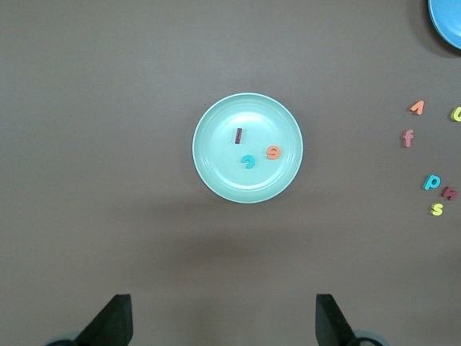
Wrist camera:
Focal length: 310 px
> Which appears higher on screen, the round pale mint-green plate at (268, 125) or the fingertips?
The round pale mint-green plate at (268, 125)
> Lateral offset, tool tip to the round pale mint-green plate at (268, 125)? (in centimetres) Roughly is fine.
Right: 5 cm
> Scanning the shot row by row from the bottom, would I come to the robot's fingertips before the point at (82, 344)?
No
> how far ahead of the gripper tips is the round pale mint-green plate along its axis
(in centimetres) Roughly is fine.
42 cm
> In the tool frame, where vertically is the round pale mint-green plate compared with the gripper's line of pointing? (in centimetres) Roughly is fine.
Up: 13 cm
